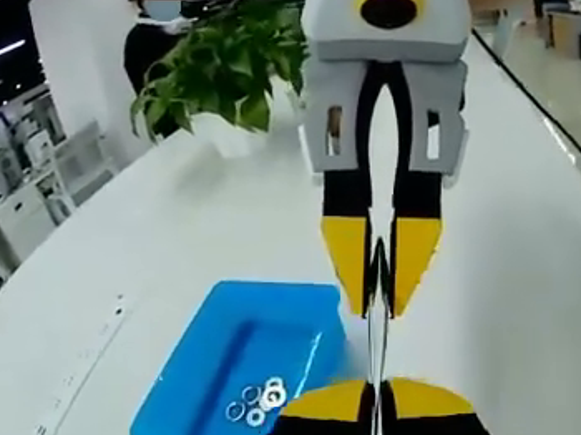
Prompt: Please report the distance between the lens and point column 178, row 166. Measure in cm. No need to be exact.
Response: 87 centimetres.

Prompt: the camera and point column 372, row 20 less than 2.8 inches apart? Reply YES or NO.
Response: NO.

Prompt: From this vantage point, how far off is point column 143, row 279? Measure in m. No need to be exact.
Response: 0.46 metres.

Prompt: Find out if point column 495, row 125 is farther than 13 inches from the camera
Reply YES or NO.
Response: YES.

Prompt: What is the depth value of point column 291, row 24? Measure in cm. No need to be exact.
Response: 63 centimetres.

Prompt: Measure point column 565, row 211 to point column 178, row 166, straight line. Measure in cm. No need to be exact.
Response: 83 centimetres.

